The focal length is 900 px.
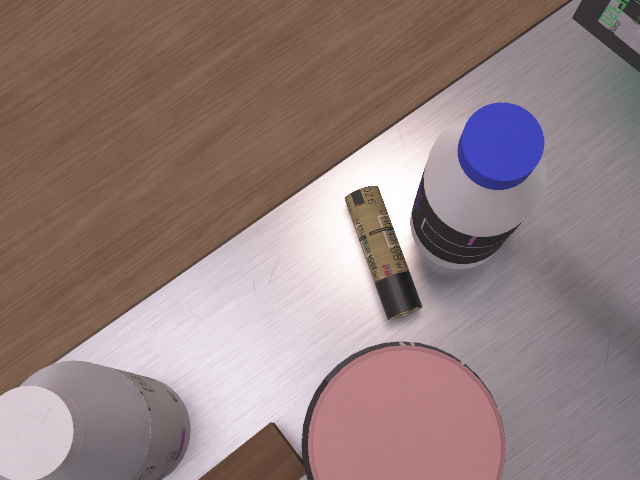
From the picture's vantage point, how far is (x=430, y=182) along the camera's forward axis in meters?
0.366

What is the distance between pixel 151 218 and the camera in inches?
50.69

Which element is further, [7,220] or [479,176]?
[7,220]

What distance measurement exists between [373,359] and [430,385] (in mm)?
24

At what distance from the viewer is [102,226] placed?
128.7 centimetres

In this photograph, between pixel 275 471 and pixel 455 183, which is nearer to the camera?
pixel 455 183

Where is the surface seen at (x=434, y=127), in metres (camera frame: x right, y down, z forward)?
(0.060, -0.059, 0.469)

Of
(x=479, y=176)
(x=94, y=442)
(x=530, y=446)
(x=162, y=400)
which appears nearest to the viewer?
(x=94, y=442)

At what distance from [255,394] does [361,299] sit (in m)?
0.070

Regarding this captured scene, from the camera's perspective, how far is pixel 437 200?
0.365m

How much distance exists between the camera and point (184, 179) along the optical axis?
1.298m

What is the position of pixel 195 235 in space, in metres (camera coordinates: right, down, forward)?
(-0.177, -0.006, 1.281)

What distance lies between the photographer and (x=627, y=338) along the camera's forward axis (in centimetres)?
44.4

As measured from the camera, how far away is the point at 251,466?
1.359 ft

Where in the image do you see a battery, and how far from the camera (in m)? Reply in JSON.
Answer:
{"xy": [383, 252], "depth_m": 0.437}

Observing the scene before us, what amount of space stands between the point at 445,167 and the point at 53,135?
106.5 cm

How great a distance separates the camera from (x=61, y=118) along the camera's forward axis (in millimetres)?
1322

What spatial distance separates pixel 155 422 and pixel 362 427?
8.3cm
